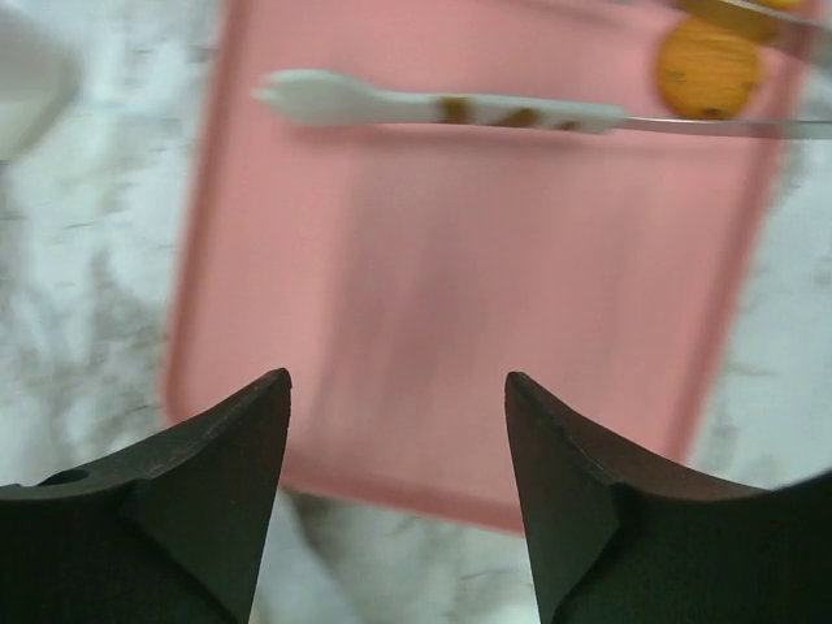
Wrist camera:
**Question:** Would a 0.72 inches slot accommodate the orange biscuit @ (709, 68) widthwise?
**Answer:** No

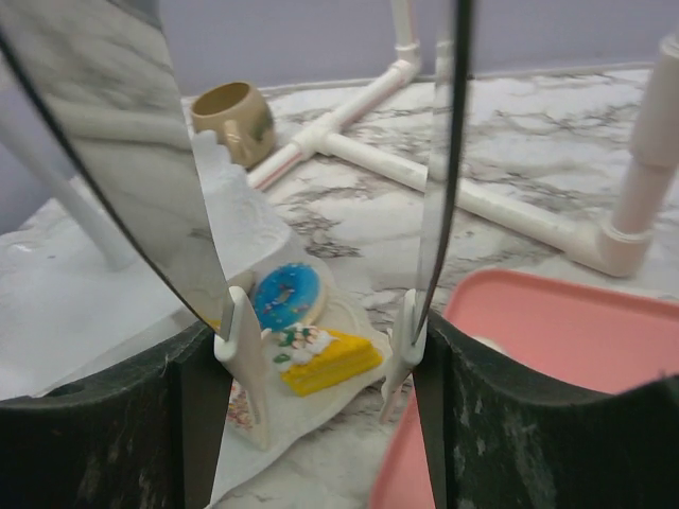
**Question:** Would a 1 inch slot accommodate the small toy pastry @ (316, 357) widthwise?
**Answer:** No

